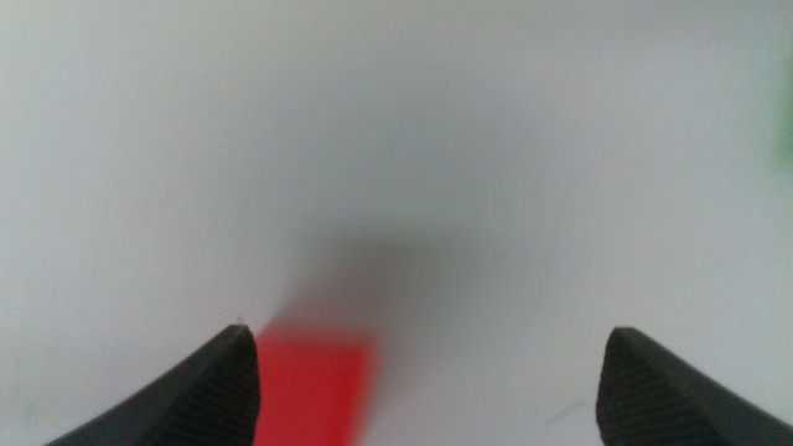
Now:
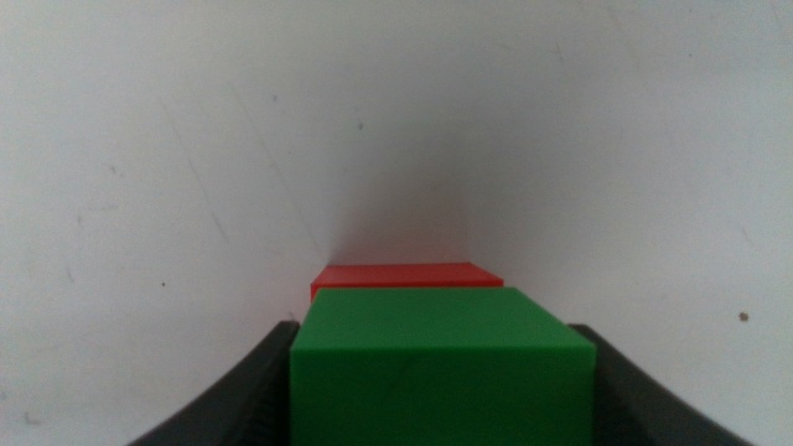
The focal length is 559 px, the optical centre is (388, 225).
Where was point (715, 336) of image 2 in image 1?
[578, 398]
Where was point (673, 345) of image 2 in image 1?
[543, 399]
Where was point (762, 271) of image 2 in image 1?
hidden
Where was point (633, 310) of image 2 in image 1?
[516, 368]
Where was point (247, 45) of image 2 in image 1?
[249, 128]
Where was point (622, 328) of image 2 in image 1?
[505, 381]
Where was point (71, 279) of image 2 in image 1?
[91, 286]
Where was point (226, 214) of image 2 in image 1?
[214, 253]
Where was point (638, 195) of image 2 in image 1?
[532, 280]
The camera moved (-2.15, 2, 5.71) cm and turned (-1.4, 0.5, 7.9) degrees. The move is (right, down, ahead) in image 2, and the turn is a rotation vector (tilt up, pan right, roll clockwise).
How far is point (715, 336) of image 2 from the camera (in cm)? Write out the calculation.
In image 1: (578, 398)
Lens distortion: small
Corrected for the turn = (578, 398) rotated by (1.4, -0.5, -7.9) degrees = (592, 356)
Parallax in x = 592 − 715 = -123 px
Pixels from centre = 592 − 388 = 204 px
Depth = (focal length × move right − pixels from centre × move ahead) ÷ parallax = (559 × (-2.15) − 204 × 5.71) ÷ (-123) = (-1201.85 − 1164.84) ÷ (-123) = -2366.69 ÷ (-123) = 19.2 cm
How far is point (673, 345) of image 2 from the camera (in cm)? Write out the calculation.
In image 1: (543, 399)
Lens distortion: small
Corrected for the turn = (543, 399) rotated by (1.4, -0.5, -7.9) degrees = (558, 361)
Parallax in x = 558 − 673 = -115 px
Pixels from centre = 558 − 388 = 170 px
Depth = (focal length × move right − pixels from centre × move ahead) ÷ parallax = (559 × (-2.15) − 170 × 5.71) ÷ (-115) = (-1201.85 − 970.7) ÷ (-115) = -2172.55 ÷ (-115) = 18.9 cm
